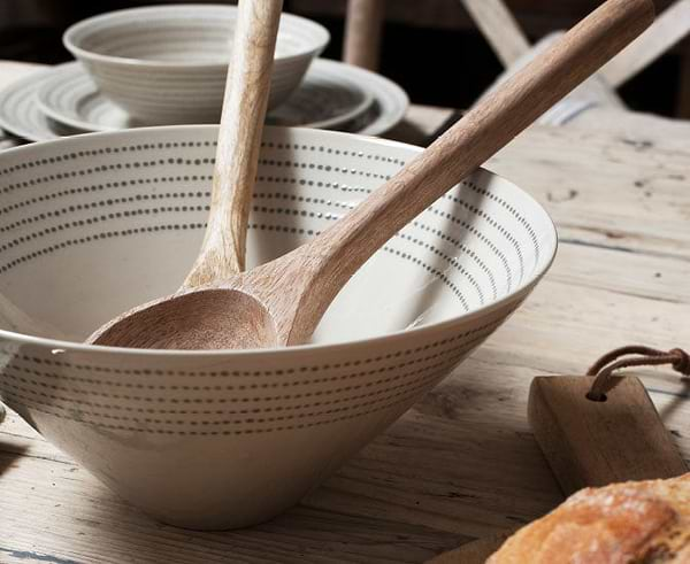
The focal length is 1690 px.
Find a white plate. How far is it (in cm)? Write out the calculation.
Pixel: (297, 110)
Edge pixels: (37, 99), (373, 101)
Span in pixels = √((373 - 37)² + (101 - 99)²) = 336 px
Real span ≈ 20.4 cm
Distance = focal length × real span / span in pixels = 1690 × 20.4 / 336 = 102.6 cm
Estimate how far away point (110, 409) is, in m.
0.605
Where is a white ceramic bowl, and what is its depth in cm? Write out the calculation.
Pixel: (181, 58)
Edge pixels: (77, 58), (323, 48)
Span in pixels = √((323 - 77)² + (58 - 48)²) = 246 px
Real span ≈ 14.9 cm
Distance = focal length × real span / span in pixels = 1690 × 14.9 / 246 = 102.4 cm
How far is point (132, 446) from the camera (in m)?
0.620
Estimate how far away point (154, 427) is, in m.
0.610
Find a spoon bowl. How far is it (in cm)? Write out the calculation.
Pixel: (193, 324)
Edge pixels: (90, 338), (271, 317)
Span in pixels = √((271 - 90)² + (338 - 317)²) = 182 px
Real span ≈ 7.6 cm
Distance = focal length × real span / span in pixels = 1690 × 7.6 / 182 = 70.6 cm
